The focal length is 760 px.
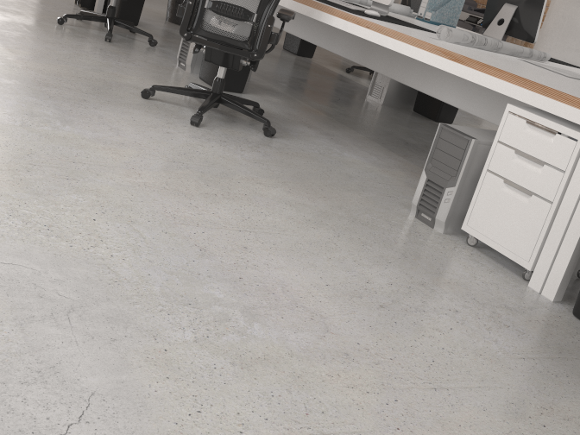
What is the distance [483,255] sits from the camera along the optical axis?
3.36m

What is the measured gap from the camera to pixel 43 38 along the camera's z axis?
5055mm

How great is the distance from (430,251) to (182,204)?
3.46 ft

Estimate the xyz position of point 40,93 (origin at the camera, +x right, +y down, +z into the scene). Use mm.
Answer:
(-1258, -622, 3767)

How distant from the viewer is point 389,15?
509 centimetres

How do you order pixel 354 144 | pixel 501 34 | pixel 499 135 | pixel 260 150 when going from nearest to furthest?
pixel 499 135, pixel 260 150, pixel 354 144, pixel 501 34

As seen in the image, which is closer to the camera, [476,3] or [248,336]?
[248,336]

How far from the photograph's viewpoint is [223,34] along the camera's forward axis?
3.98 meters

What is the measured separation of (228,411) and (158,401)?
0.16m

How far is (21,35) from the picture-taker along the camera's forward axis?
493 cm

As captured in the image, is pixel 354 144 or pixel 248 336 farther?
pixel 354 144

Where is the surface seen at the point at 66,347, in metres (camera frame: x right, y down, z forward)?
(-0.53, 0.31, 1.81)

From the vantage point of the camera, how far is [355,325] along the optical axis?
237cm

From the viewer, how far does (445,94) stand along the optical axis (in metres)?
4.66

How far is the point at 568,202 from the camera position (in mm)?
3010

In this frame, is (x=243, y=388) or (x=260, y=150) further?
(x=260, y=150)

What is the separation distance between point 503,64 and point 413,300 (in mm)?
1485

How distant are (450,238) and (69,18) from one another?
402 centimetres

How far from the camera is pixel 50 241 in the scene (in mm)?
2295

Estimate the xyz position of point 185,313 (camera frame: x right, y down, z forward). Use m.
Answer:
(-0.29, 0.26, 2.13)

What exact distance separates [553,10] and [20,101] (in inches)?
259

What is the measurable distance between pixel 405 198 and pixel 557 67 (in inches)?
54.8

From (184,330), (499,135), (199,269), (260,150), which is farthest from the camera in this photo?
(260,150)
